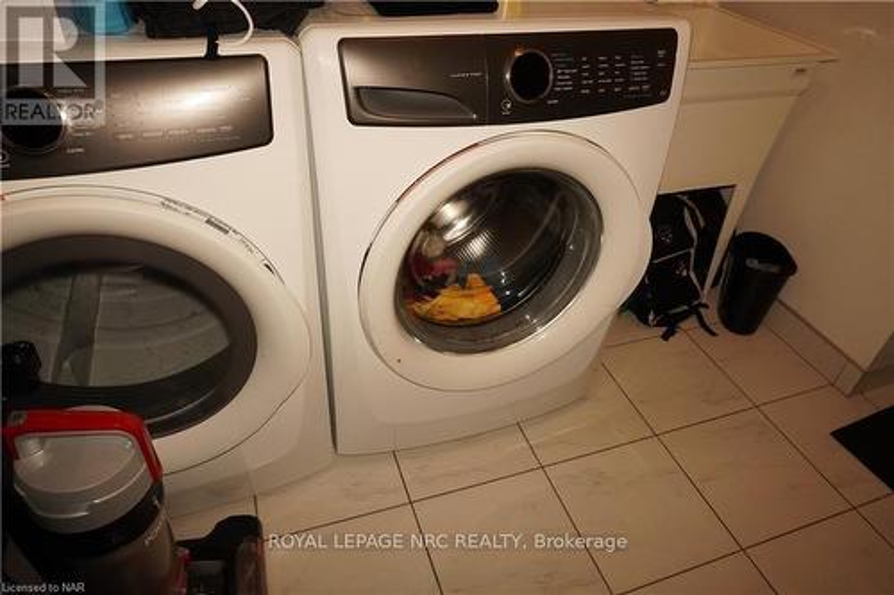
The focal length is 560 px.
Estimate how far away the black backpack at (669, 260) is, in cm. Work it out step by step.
Edges: (658, 195), (672, 337)
True size ≈ 37.7 cm
Size in the image = √((672 − 658)² + (337 − 195)²) = 143 px
Depth = focal length × true size / size in the image = 560 × 37.7 / 143 = 147.6 cm
